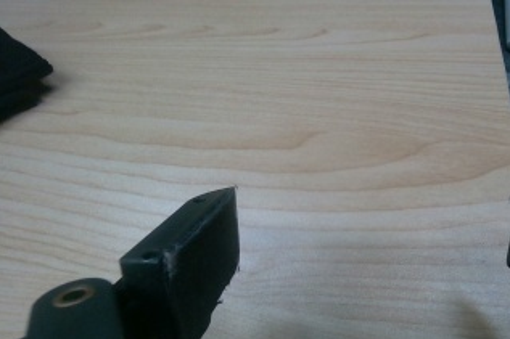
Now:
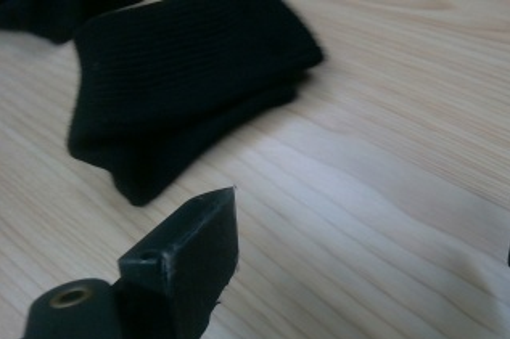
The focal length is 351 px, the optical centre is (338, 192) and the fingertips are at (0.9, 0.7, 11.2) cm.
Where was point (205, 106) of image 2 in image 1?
out of view
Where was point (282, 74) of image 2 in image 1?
[13, 82]
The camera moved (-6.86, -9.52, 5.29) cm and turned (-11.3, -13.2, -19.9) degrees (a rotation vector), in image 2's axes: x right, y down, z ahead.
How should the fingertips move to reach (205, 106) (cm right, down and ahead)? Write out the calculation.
Match in image 1: out of view, so can't triangulate
Estimated depth ≈ 14.1 cm
Right of the camera = (x - centre x) · depth / focal length = (205 - 338) · 14.1 / 351 = -5.3 cm
Down from the camera = (y - centre y) · depth / focal length = (106 - 192) · 14.1 / 351 = -3.5 cm
From the fingertips = (right, down, depth) - fingertips = (-5.3, -3.5, 14.1) - (0.9, 0.7, 11.2) = (-6.2, -4.2, 2.9) cm
If I closed now, would that point be between the fingertips? no
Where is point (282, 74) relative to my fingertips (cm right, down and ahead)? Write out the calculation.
Match in image 1: (13, 82)
Lens distortion: small
Without the rotation = (13, 82) rotated by (11.3, 13.2, 19.9) degrees = (174, -64)
Shift in y = -64 - 74 = -138 px
Pixels from centre = -64 - 192 = -256 px
Depth = (focal length · move down - pixels from centre · move ahead) / shift = (351 · (-9.52) - (-256) · 5.29) / (-138) = (-3341.52 - (-1354.24)) / (-138) = -1987.28 / (-138) = 14.4 cm
Right of the camera = (x - centre x) · depth / focal length = (282 - 338) · 14.4 / 351 = -2.3 cm
Down from the camera = (y - centre y) · depth / focal length = (74 - 192) · 14.4 / 351 = -4.8 cm
From the fingertips = (right, down, depth) - fingertips = (-2.3, -4.8, 14.4) - (0.9, 0.7, 11.2) = (-3.2, -5.5, 3.2) cm
If I closed now, would that point be between the fingertips? no
